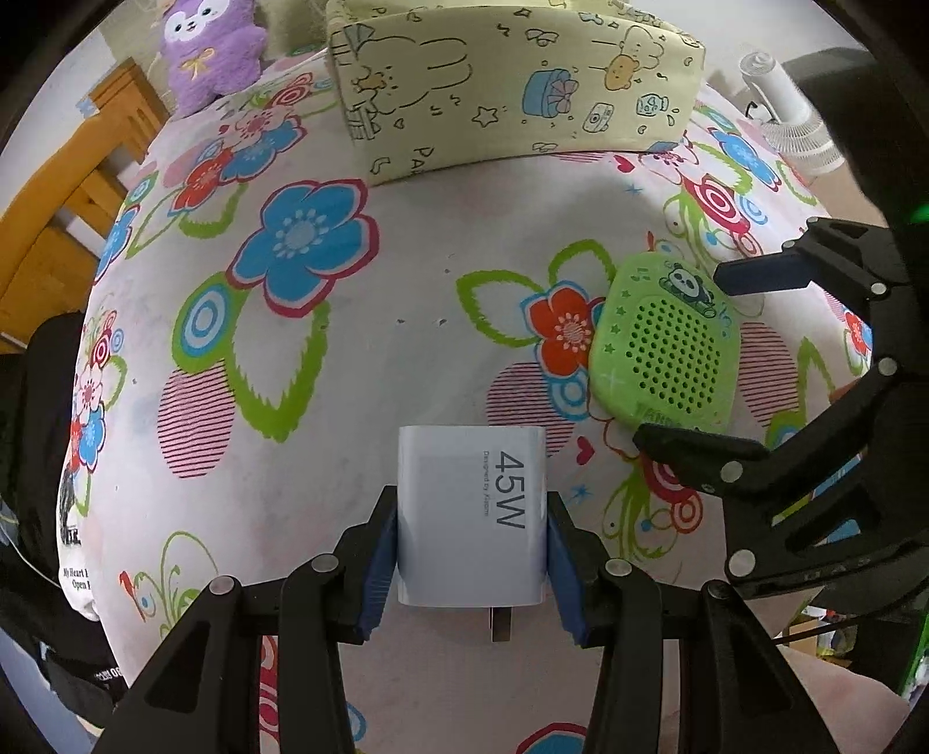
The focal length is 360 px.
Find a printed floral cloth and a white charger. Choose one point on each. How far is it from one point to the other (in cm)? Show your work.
Printed floral cloth: at (278, 312), depth ≈ 14.3 cm
White charger: at (469, 485), depth ≈ 10.1 cm
Difference across the image ≈ 10.9 cm
Depth difference = 14.3 - 10.1 = 4.2 cm
Straight-line distance = sqrt(difference across the image^2 + depth difference^2) = sqrt(10.9^2 + 4.2^2) = 11.7 cm
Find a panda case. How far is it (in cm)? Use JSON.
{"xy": [666, 339], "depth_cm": 13.2}
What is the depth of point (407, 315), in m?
0.142
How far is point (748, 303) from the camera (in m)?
0.148
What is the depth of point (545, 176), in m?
0.164
